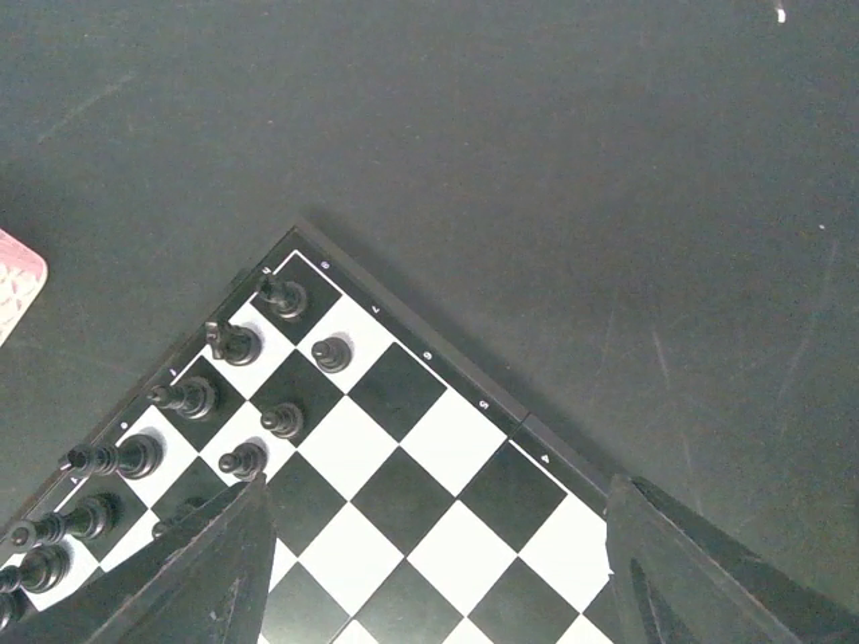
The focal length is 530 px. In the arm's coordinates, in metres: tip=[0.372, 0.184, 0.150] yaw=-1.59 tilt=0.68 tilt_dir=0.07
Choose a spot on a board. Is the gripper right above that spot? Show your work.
Board: pixel (434, 523)
Where the gripper would land: (461, 470)
Offset right in the image ≈ -0.011 m
Offset up in the image ≈ -0.021 m
Image right, in the arm's axes = (cos(yaw), sin(yaw)) = (cos(-1.59), sin(-1.59)) = (-0.019, -1.000)
Image up, in the arm's axes = (-sin(yaw), cos(yaw)) = (1.000, -0.019)
Move = offset right × image right + offset up × image up = -0.011 × (-0.019, -1.000) + (-0.021) × (1.000, -0.019) = (-0.021, 0.011) m
Target = tip + move = (0.372, 0.184) + (-0.021, 0.011) = (0.351, 0.195) m
Distance to move = √((-0.021)² + 0.011²) = 0.024 m
Lined up (within 0.02 m)? 0.024 ≥ 0.02, so no
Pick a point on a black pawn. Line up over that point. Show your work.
Black pawn: pixel (246, 462)
Where the gripper would land: (461, 470)
Offset right in the image ≈ -0.087 m
Offset up in the image ≈ 0.003 m
Image right, in the arm's axes = (cos(yaw), sin(yaw)) = (cos(-1.59), sin(-1.59)) = (-0.019, -1.000)
Image up, in the arm's axes = (-sin(yaw), cos(yaw)) = (1.000, -0.019)
Move = offset right × image right + offset up × image up = -0.087 × (-0.019, -1.000) + 0.003 × (1.000, -0.019) = (0.005, 0.087) m
Target = tip + move = (0.372, 0.184) + (0.005, 0.087) = (0.377, 0.271) m
Distance to move = √(0.005² + 0.087²) = 0.087 m
Already lined up (within 0.02 m)? 0.087 ≥ 0.02, so no
